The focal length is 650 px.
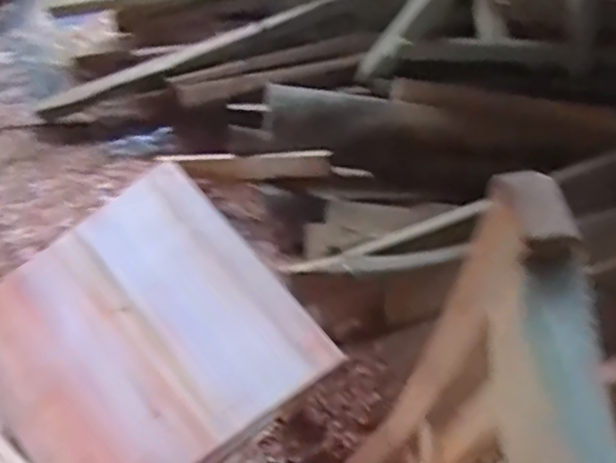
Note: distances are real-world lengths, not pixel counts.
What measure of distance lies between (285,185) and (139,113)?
448 millimetres

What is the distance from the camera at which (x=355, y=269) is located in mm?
1293

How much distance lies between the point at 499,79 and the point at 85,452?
1.254m

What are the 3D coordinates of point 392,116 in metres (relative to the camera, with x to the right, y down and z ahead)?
(0.190, -0.259, 1.469)

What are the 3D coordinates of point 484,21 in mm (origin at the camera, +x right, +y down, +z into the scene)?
(404, -481, 1492)

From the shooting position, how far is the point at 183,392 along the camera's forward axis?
0.938 metres

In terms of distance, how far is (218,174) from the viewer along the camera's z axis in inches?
60.30

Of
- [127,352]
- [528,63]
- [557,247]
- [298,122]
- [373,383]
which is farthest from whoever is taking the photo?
[528,63]

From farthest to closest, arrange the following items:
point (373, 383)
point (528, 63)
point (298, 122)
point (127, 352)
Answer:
point (528, 63), point (298, 122), point (373, 383), point (127, 352)

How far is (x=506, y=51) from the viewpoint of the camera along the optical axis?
5.052ft

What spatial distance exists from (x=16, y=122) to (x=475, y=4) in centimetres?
116.6

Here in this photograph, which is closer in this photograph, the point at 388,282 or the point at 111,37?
the point at 388,282

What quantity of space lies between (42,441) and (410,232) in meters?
0.805

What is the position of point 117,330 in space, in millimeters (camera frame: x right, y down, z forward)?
(-274, 142, 937)

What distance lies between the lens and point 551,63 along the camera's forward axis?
1.593 metres

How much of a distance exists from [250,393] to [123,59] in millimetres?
1115

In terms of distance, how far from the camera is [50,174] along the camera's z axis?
1584 millimetres

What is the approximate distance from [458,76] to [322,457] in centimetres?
92.3

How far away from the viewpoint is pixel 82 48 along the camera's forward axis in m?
1.746

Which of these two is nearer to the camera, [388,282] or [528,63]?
[388,282]

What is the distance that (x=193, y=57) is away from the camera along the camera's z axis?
1.596 metres

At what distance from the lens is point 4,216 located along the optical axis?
4.887ft

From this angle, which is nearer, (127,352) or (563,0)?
(127,352)
